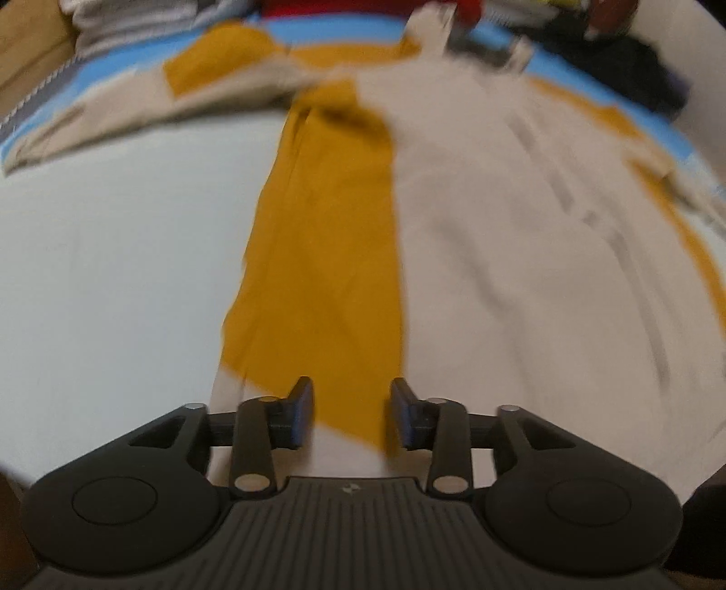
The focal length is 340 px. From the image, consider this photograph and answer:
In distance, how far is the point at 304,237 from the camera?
8.57 inches

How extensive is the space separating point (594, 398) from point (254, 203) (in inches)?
11.42

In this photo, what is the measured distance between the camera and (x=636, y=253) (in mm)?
253

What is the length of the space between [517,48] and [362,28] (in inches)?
13.88

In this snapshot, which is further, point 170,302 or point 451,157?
point 451,157

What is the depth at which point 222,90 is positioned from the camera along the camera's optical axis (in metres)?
0.318

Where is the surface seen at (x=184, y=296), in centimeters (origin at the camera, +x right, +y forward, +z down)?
(-11.4, 20.8, -0.7)

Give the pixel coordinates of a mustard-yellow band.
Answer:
(322, 272)

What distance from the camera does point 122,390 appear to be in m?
0.172

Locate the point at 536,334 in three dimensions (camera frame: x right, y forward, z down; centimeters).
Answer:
(11.9, 19.8, 1.8)

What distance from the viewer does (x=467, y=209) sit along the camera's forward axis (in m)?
0.246

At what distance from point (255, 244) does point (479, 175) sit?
20.0cm

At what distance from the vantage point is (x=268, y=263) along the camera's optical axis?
20.2cm

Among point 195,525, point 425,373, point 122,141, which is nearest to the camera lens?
point 195,525

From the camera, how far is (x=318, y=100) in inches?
12.36

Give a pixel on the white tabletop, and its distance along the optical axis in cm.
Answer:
(113, 272), 21.5 cm

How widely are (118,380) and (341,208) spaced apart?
0.641 feet

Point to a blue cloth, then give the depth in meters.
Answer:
[344,33], 0.550 meters

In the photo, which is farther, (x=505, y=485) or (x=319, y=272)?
(x=319, y=272)

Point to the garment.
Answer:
(521, 253)

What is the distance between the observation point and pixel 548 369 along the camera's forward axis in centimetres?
18.6

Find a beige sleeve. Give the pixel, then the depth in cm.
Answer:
[135,113], 31.5 cm
